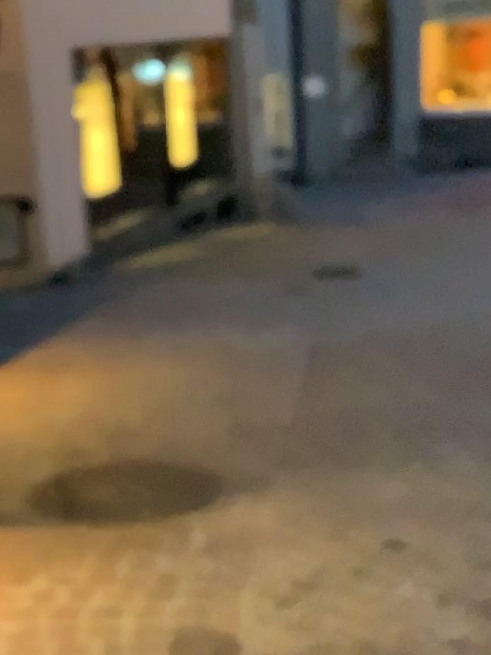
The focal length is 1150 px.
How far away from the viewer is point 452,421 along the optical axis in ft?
15.3

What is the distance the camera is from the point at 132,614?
3.13m

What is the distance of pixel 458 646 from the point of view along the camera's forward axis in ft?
9.03

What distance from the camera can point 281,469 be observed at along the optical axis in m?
4.31

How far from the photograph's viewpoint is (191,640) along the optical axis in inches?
116
